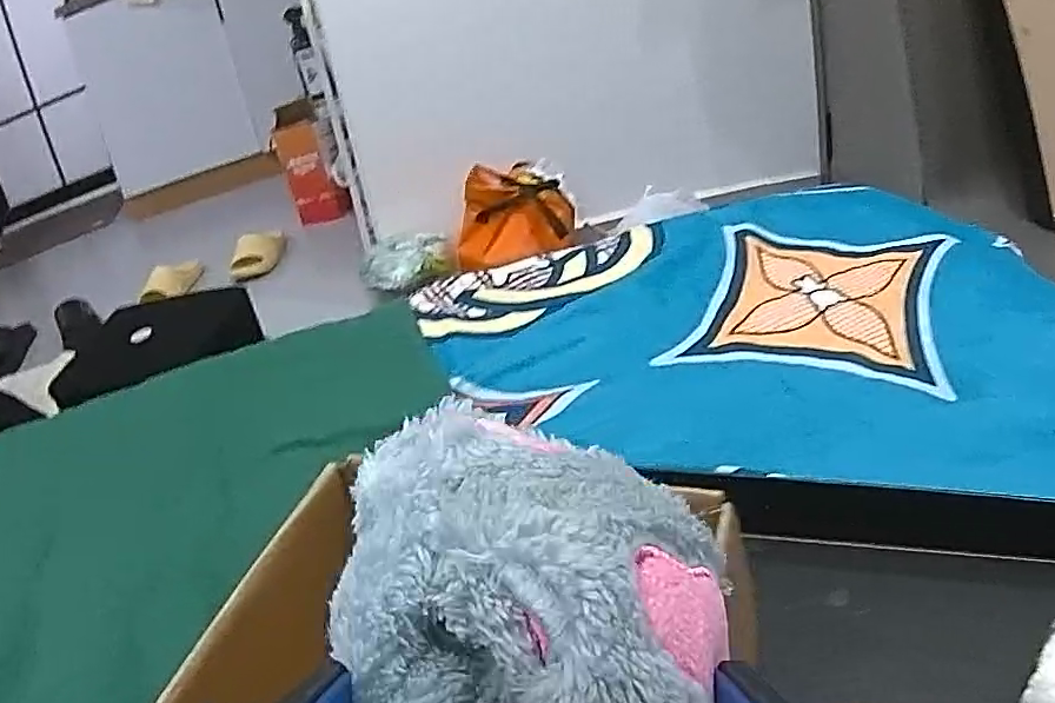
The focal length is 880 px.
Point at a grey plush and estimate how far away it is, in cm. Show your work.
Pixel: (483, 528)
Endpoints: (338, 660), (671, 658)
Span in pixels = √((671 − 338)² + (660 − 658)²) = 333 px
True span ≈ 4.8 cm
Distance from the camera = focal length × true span ÷ span in pixels = 880 × 4.8 ÷ 333 = 12.7 cm
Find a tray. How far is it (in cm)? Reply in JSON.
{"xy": [914, 608], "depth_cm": 33.6}
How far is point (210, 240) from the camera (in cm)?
219.1
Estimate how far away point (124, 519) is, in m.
0.513
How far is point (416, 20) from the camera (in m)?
1.372
